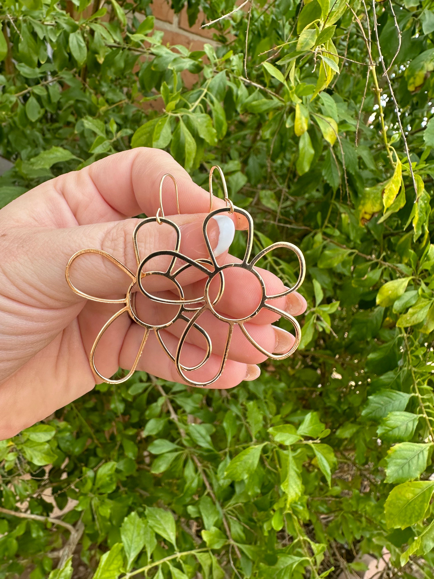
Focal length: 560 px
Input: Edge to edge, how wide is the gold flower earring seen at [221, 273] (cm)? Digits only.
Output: 5.4
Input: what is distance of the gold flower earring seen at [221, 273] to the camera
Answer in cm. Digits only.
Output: 19.1
